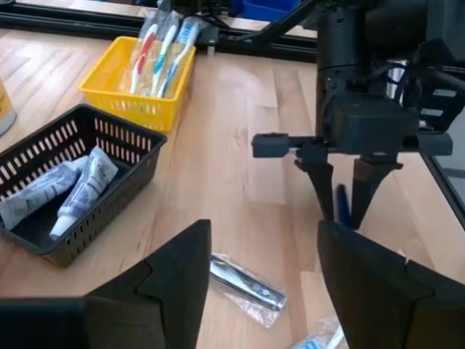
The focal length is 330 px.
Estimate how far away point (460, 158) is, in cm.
187.1
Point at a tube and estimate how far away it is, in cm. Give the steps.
Position in the image: (57, 181)
Edges: (2, 218), (87, 158)
Apparent size = √((87 − 2)² + (218 − 158)²) = 104 px
Actual size ≈ 9.3 cm
Depth = focal length × actual size ÷ apparent size = 330 × 9.3 ÷ 104 = 29.5 cm
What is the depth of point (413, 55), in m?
0.237
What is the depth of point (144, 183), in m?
0.331
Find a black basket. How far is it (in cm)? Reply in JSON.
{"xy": [86, 127], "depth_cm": 35.0}
